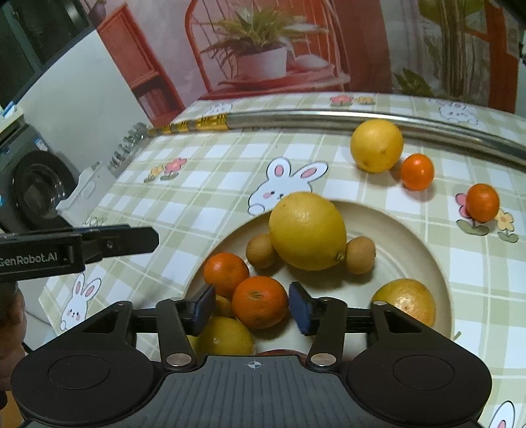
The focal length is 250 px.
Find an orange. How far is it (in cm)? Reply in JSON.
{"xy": [259, 306], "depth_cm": 14.3}
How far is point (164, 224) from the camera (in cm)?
29.5
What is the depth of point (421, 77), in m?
0.40
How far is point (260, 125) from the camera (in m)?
0.35
